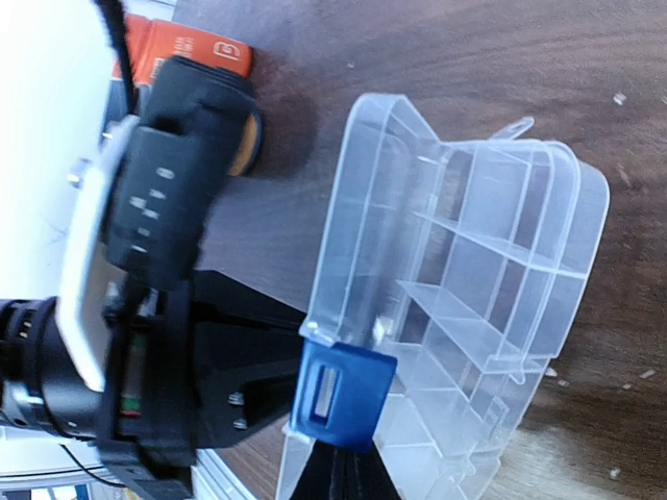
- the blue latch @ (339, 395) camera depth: 73 mm.
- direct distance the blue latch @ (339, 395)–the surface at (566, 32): 134 mm.
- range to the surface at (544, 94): 99 mm.
